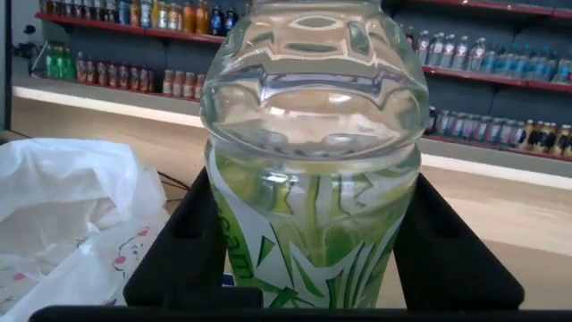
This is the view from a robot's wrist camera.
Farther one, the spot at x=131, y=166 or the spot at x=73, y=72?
the spot at x=73, y=72
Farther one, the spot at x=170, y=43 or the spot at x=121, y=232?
the spot at x=170, y=43
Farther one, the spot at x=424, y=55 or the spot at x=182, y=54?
the spot at x=182, y=54
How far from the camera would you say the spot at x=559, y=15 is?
4.9 feet
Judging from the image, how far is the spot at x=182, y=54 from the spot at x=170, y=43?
0.3 feet
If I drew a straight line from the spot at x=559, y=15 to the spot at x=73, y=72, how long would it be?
8.9 feet
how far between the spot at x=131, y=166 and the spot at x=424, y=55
5.7 feet
